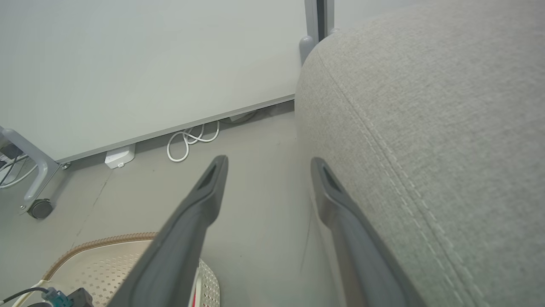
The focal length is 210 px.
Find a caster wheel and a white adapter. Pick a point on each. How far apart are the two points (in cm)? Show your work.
Caster wheel: pixel (40, 209), depth ≈ 64.1 cm
White adapter: pixel (120, 156), depth ≈ 74.2 cm
Gap in the image plane ≈ 26.9 cm
Depth gap = 74.2 - 64.1 = 10.1 cm
Straight-line distance = √(gap in the image plane² + depth gap²) = √(26.9² + 10.1²) = 28.7 cm
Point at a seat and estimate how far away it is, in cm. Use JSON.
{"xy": [425, 128], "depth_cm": 12.8}
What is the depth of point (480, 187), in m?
0.096
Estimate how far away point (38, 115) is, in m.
0.600
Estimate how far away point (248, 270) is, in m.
0.426
